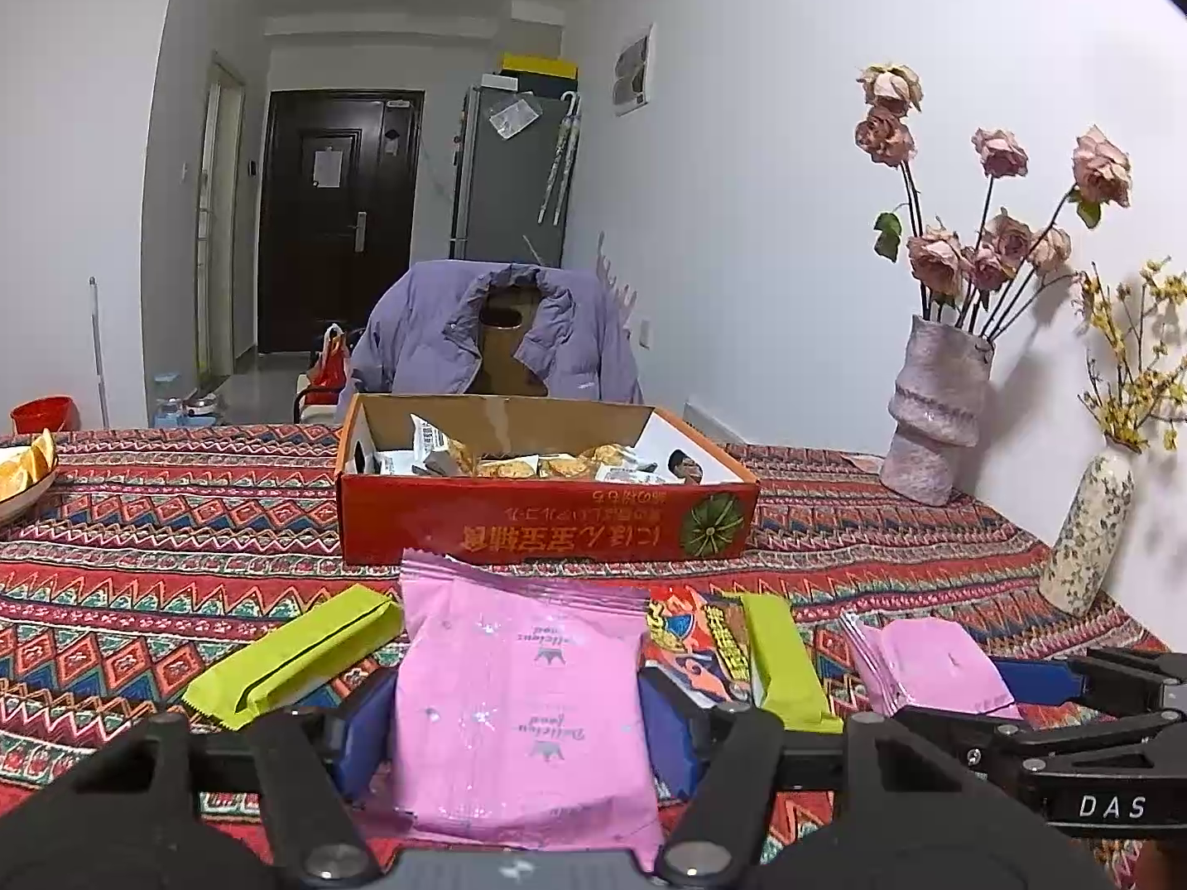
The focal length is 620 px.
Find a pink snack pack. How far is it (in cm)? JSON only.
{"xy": [517, 699], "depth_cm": 13.7}
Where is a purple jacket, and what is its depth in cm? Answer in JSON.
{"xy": [421, 337], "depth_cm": 124.9}
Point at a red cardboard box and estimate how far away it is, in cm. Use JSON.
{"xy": [481, 520], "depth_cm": 43.5}
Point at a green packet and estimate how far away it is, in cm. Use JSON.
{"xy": [338, 632], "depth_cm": 33.2}
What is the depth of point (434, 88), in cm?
370.4
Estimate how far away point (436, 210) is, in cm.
420.0
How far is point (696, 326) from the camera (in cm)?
161.6
